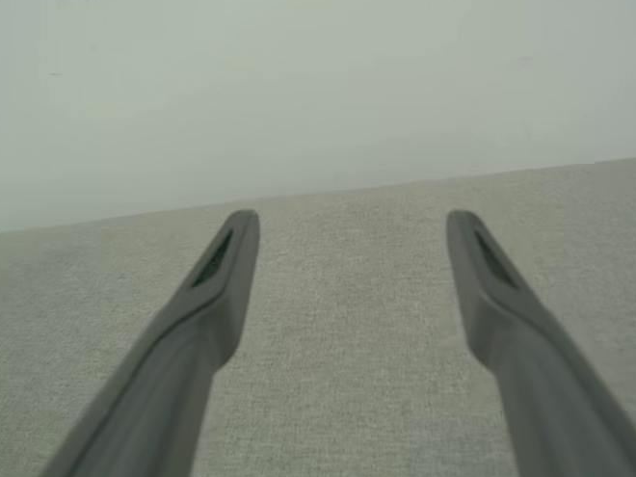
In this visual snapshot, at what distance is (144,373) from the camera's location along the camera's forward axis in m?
0.073

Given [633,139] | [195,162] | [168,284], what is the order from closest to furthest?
1. [168,284]
2. [633,139]
3. [195,162]

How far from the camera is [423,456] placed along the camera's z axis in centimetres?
23.1

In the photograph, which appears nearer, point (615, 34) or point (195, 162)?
point (615, 34)

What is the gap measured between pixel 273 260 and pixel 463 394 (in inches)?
7.72

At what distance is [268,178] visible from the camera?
720 millimetres

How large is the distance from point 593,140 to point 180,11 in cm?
58.4

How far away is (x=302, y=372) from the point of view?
288mm

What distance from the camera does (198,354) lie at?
0.080 metres

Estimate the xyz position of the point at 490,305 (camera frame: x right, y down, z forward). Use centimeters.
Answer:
(3.0, 1.2, 8.1)

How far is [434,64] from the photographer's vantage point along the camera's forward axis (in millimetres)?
593

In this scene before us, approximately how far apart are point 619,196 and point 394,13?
34.8cm

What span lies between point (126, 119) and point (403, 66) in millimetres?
416

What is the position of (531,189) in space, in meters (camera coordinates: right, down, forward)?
(0.200, -0.046, 0.427)

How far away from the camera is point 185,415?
0.074 metres

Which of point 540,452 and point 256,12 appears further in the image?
point 256,12

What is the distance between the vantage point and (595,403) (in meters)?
0.063

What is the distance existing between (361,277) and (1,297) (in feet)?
1.102

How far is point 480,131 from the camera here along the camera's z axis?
630 mm

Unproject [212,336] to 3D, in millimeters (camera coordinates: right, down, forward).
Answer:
(-18, 17, 84)

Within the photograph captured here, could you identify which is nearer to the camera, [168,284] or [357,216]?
[168,284]

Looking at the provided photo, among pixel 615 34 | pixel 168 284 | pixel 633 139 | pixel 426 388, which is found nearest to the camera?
pixel 426 388

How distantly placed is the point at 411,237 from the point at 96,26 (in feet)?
1.787
